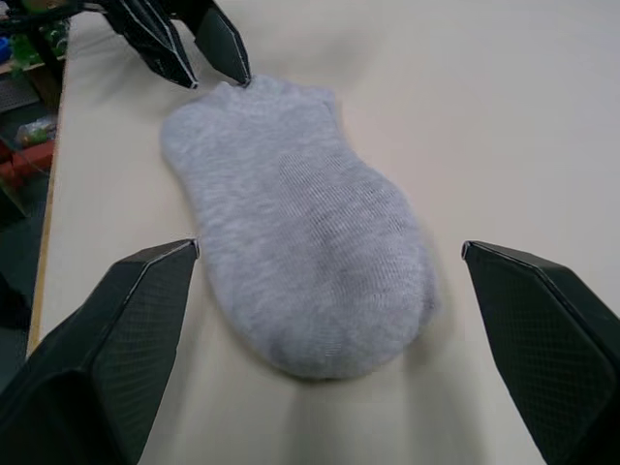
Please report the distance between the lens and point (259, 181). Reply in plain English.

That's 160 millimetres.

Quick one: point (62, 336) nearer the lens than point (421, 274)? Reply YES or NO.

YES.

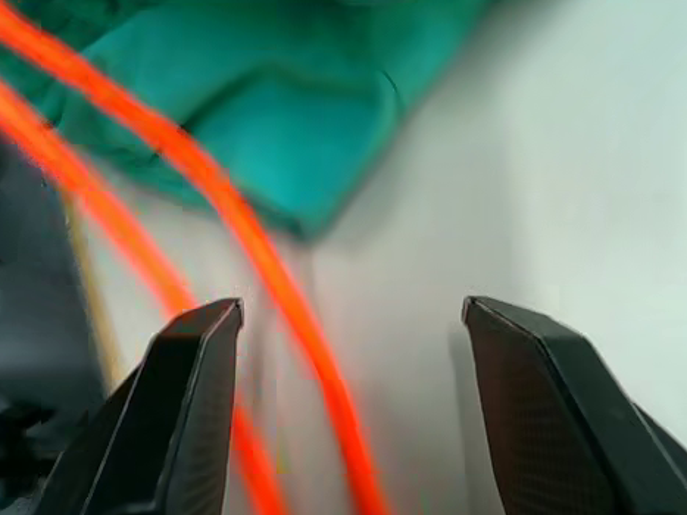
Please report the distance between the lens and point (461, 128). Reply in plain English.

That's 124 millimetres.

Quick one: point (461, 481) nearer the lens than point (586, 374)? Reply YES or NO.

NO.

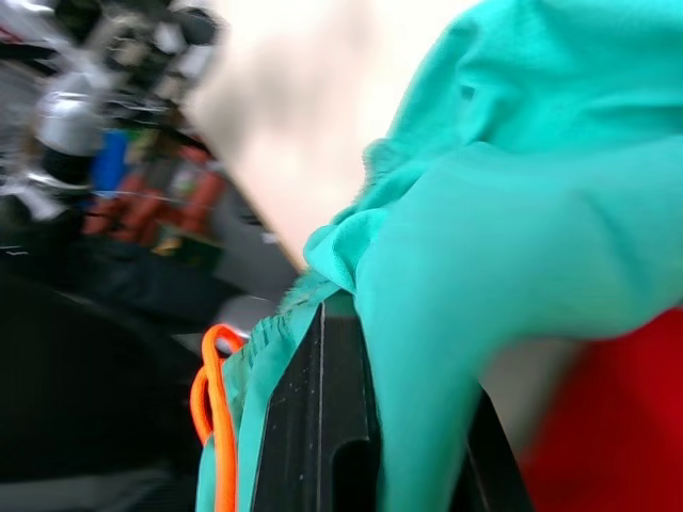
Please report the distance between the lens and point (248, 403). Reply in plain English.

That's 103 millimetres.

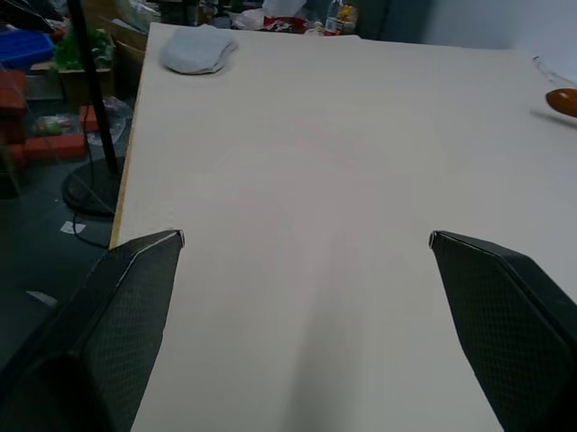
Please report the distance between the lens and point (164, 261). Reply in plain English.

That's 89 millimetres.

